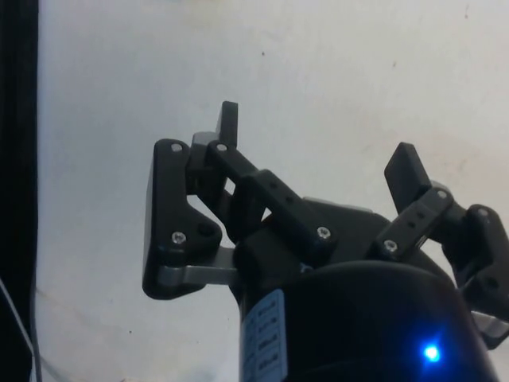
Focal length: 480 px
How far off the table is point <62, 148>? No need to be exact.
0 centimeters
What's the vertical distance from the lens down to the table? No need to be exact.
41 centimeters
